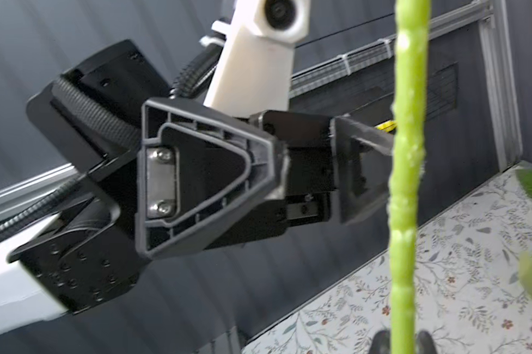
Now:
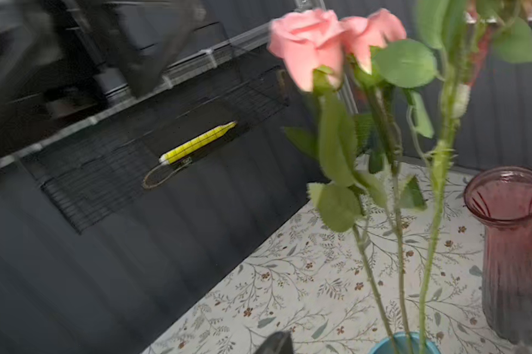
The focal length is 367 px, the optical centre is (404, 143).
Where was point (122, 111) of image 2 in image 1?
[306, 92]
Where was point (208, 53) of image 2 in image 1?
[386, 42]
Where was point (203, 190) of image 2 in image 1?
hidden
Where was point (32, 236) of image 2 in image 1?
hidden
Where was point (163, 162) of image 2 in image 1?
hidden
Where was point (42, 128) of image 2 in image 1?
moved
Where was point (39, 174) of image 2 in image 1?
hidden
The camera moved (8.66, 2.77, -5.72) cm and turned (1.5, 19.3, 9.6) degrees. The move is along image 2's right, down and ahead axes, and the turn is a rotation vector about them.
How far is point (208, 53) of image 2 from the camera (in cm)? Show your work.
In image 1: (386, 42)
Lens distortion: small, but non-square pixels can throw off triangulation
Depth by eye ≈ 70.5 cm
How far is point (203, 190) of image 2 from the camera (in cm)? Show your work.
In image 1: hidden, so can't triangulate
Depth by eye ≈ 75.7 cm
